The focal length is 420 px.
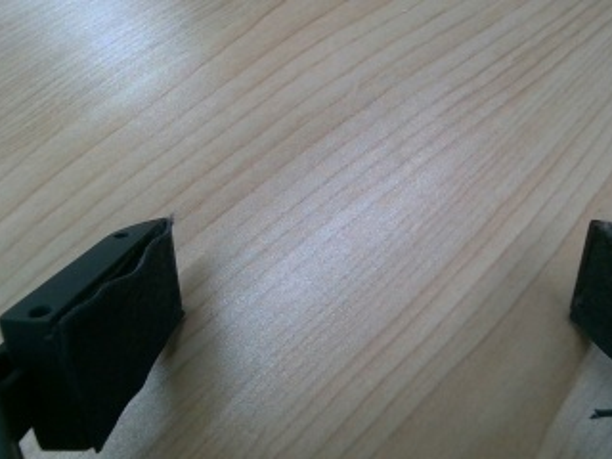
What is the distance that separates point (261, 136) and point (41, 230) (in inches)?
2.42

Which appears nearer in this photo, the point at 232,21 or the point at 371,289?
the point at 371,289

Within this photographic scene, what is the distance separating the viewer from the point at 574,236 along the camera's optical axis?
100 millimetres

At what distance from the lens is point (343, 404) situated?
0.288 ft

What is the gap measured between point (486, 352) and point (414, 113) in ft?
0.22

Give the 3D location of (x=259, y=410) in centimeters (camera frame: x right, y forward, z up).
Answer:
(-1.0, 8.9, -3.8)

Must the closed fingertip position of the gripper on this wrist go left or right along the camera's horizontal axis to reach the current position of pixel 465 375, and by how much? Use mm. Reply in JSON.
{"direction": "right", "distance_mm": 18}

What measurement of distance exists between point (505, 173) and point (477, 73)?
36 millimetres

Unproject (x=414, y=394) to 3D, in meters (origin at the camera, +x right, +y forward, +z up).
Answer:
(0.023, 0.088, -0.036)

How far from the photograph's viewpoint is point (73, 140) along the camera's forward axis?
121mm

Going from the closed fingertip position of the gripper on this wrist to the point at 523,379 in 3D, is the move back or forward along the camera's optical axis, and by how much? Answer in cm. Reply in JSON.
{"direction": "back", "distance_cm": 2.3}

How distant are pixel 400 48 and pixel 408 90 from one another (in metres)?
0.02

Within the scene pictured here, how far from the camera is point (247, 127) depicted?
0.12 metres

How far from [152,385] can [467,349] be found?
7.0 cm

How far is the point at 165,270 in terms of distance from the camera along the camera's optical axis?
8.1 cm

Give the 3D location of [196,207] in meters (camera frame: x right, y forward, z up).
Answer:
(-0.028, 0.110, 0.006)

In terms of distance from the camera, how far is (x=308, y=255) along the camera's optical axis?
0.336 feet

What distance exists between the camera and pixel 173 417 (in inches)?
3.51

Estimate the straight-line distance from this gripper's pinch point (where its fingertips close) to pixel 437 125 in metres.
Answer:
0.04

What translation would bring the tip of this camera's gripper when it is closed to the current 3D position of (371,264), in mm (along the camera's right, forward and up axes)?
(-1, -10, -7)

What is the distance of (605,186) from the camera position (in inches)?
4.14

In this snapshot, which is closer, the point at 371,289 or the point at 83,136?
the point at 371,289

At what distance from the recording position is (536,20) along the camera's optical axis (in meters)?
0.13

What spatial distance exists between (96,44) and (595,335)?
16.1 cm

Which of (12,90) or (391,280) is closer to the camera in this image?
(391,280)
